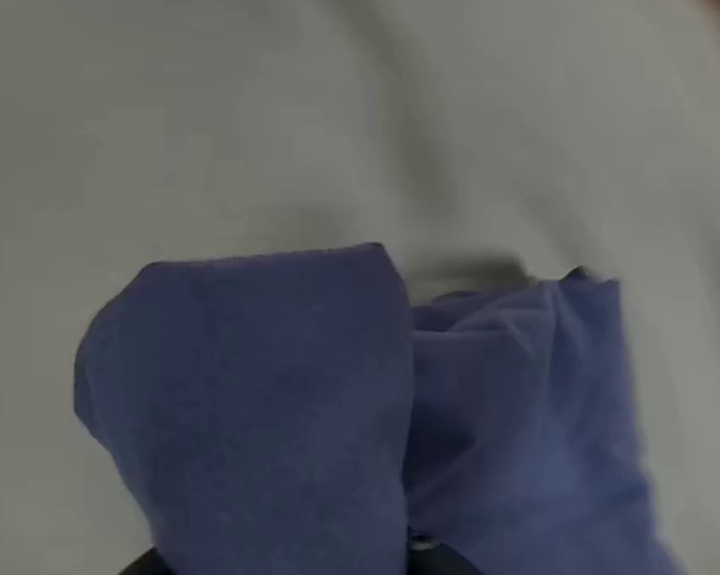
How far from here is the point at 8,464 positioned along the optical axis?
11.8cm

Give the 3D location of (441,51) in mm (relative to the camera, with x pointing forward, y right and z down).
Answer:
(244, 48, -131)

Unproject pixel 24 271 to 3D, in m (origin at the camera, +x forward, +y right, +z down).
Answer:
(0.138, -0.116, -0.008)

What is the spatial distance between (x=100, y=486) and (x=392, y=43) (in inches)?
9.52

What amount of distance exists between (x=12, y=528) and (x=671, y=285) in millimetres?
340

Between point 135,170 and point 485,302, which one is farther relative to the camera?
point 485,302

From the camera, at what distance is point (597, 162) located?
0.857 ft

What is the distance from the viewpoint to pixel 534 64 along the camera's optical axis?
0.900 feet

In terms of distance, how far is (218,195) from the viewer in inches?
6.74

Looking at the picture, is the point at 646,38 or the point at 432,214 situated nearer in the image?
the point at 432,214

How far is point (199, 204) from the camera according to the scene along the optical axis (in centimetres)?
16.8

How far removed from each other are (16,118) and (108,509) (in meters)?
0.157

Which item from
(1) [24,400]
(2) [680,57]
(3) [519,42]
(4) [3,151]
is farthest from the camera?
(2) [680,57]

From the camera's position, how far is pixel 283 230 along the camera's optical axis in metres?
0.175

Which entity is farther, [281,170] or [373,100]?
[373,100]

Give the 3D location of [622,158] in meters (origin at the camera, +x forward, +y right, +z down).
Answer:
(0.274, 0.171, -0.084)

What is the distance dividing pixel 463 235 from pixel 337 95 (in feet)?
0.277

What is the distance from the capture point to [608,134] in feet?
0.912

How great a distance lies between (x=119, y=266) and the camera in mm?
151

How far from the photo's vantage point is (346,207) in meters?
0.188

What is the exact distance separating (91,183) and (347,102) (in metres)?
0.116

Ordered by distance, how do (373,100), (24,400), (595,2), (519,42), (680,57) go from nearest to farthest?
(24,400)
(373,100)
(519,42)
(595,2)
(680,57)

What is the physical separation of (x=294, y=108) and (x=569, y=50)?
0.230m
